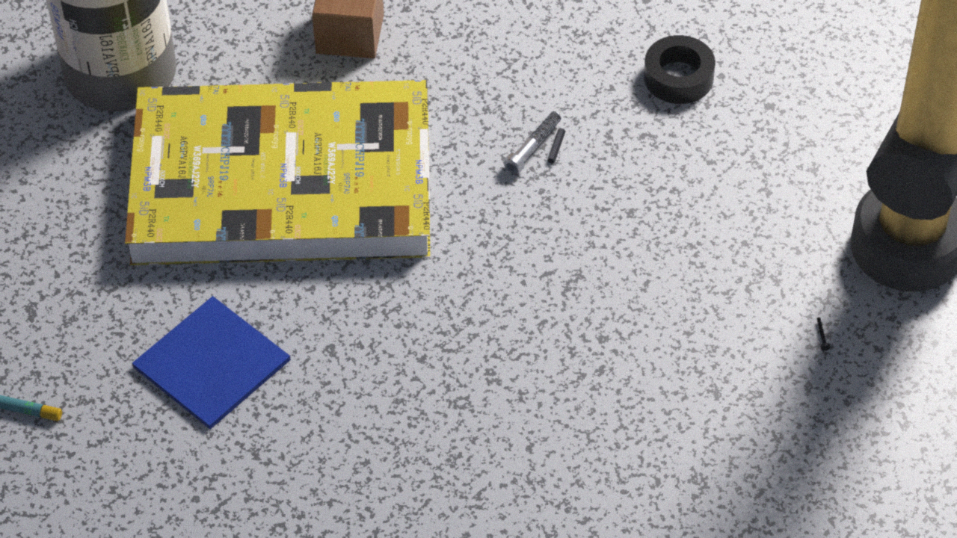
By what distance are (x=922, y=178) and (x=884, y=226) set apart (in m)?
0.089

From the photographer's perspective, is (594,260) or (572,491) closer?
(572,491)

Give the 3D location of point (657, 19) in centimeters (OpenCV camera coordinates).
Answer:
(14.1, -19.7, 189.0)

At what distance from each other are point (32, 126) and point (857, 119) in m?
0.630

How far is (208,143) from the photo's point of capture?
5.851 feet

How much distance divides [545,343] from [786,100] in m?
0.295

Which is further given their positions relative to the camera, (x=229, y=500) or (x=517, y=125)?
(x=517, y=125)

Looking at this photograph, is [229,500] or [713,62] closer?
[229,500]

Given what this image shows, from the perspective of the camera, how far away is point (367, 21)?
1.834 m

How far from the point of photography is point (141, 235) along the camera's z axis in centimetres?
173.1

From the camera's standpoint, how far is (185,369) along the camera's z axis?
168.6 centimetres

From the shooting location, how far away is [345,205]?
174.6cm

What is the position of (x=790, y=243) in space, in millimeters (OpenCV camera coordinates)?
(229, -19, 1754)

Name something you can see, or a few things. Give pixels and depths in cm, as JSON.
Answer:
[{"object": "tile", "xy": [211, 362], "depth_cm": 168.9}]

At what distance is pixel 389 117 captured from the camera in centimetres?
179.6

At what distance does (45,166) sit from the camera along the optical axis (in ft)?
5.927

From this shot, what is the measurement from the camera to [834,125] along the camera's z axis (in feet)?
5.977

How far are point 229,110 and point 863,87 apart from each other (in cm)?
48.7
